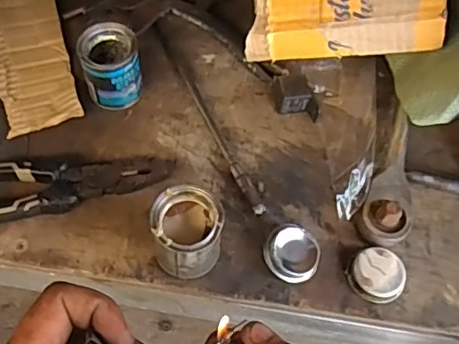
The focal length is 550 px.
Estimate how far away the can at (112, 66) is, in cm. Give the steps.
Edge pixels: (109, 22), (109, 110)
True size ≈ 8.3 cm
Size in the image = 110 − 22 = 88 px
Depth = focal length × true size ÷ size in the image = 550 × 8.3 ÷ 88 = 51.9 cm
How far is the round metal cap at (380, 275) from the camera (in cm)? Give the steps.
Edge pixels: (347, 275), (407, 275)
True size ≈ 4.8 cm
Size in the image = 407 − 347 = 60 px
Depth = focal length × true size ÷ size in the image = 550 × 4.8 ÷ 60 = 44.0 cm
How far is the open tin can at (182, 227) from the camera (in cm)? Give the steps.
Edge pixels: (186, 184), (186, 280)
True size ≈ 7.6 cm
Size in the image = 280 − 184 = 96 px
Depth = focal length × true size ÷ size in the image = 550 × 7.6 ÷ 96 = 43.5 cm
